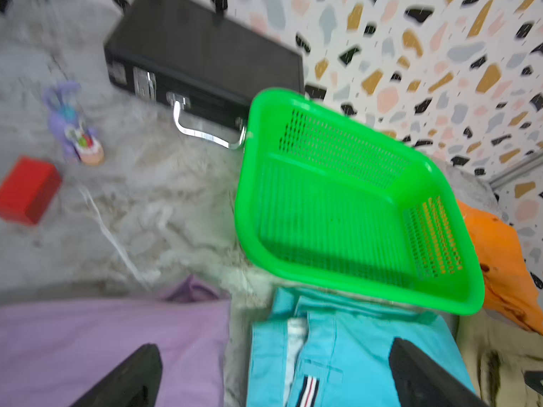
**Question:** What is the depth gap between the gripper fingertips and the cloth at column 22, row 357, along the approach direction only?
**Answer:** 0.048 m

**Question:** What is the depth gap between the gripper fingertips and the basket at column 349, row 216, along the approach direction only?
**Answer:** 0.302 m

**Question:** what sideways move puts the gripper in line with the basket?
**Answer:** right by 0.126 m

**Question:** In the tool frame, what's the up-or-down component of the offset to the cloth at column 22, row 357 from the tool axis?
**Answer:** down by 0.077 m

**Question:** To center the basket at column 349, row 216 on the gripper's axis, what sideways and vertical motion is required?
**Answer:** right by 0.126 m, then down by 0.103 m

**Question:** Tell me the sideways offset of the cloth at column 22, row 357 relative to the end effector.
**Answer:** left by 0.184 m

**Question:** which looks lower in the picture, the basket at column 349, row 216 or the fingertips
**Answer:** the fingertips

